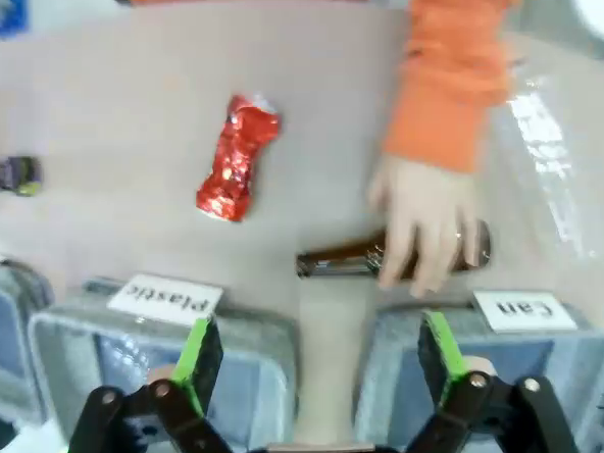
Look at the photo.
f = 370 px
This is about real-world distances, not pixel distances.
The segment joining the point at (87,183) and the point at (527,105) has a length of 53.7 centimeters.
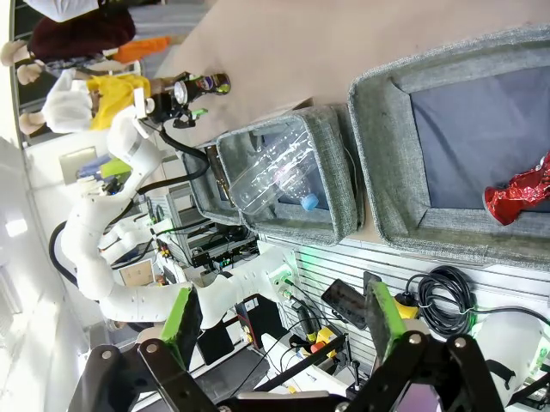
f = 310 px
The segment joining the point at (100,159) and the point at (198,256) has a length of 414.5 centimeters.
